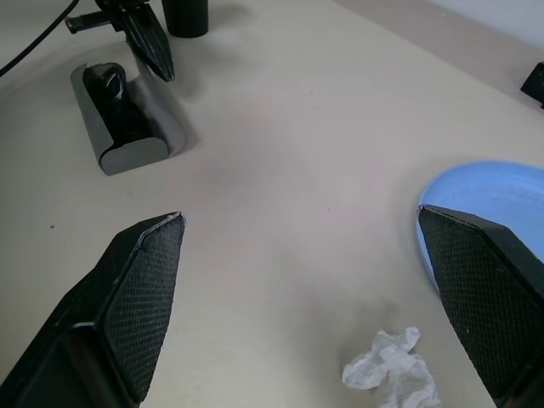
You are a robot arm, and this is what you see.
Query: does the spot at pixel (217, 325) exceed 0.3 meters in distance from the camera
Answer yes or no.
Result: no
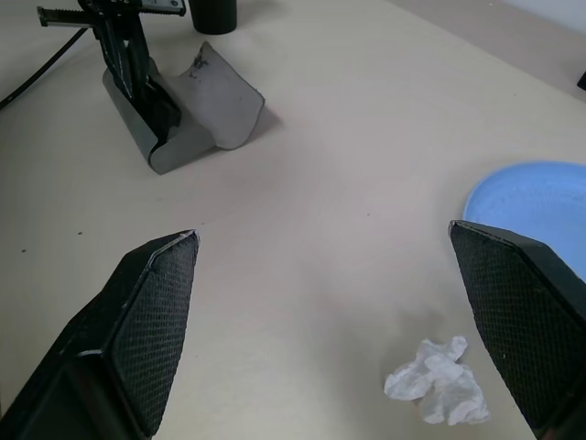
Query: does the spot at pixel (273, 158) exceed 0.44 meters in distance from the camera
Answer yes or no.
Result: no
